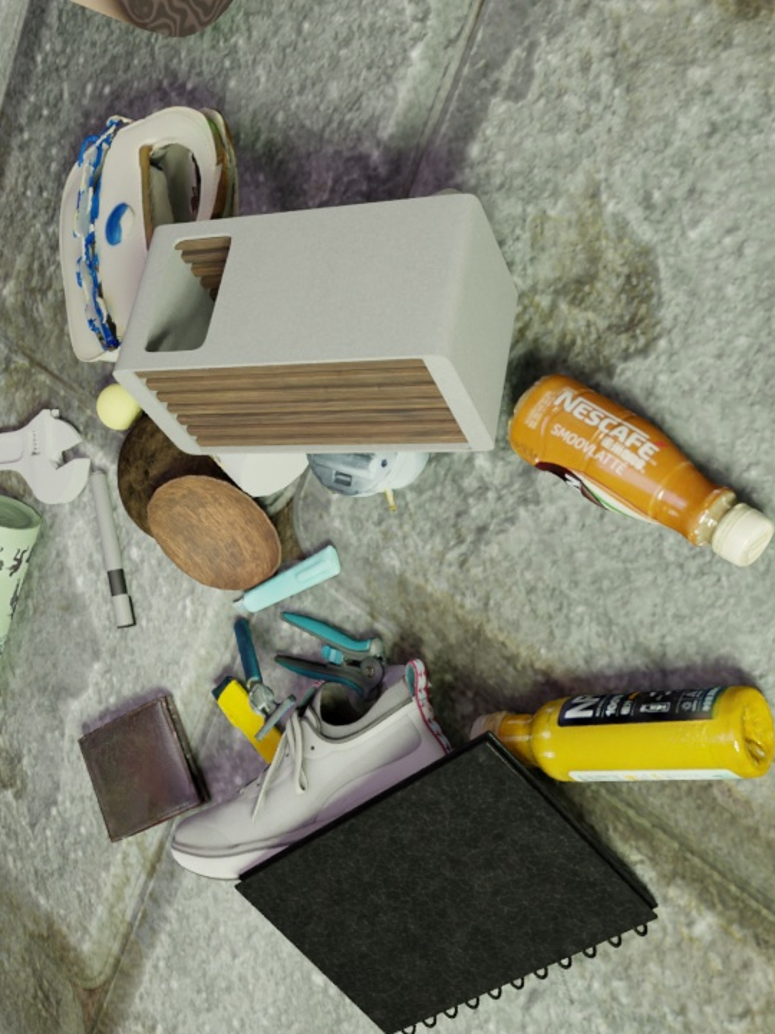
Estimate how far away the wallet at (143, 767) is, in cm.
114.3
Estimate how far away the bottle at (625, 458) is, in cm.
79.2
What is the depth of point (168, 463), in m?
1.058
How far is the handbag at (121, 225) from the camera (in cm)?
103.0
